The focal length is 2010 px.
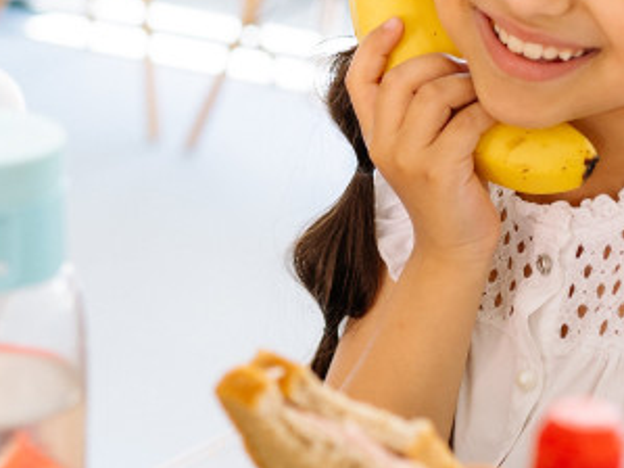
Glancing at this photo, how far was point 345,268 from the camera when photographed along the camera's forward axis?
131 centimetres

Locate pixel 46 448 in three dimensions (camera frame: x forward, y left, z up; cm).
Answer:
(75, 10, -8)

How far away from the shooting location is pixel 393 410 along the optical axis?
121 cm

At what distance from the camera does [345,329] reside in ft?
4.31

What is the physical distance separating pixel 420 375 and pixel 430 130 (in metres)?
0.15

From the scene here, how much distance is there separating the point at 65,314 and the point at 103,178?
104 inches

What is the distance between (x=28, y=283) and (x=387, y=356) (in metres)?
0.55

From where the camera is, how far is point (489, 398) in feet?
4.17

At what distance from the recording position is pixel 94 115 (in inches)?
143

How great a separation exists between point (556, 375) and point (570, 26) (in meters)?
0.25

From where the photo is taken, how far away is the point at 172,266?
9.96 ft

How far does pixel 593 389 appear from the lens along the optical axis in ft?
3.98

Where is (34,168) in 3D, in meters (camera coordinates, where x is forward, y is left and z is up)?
(0.66, 0.09, 0.02)

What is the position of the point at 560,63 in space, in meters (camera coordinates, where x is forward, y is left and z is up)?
(1.12, -0.14, 0.10)

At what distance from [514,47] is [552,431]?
0.56m

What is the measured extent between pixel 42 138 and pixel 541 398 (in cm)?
62

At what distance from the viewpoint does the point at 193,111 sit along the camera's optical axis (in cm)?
368

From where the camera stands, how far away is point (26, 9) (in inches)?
163
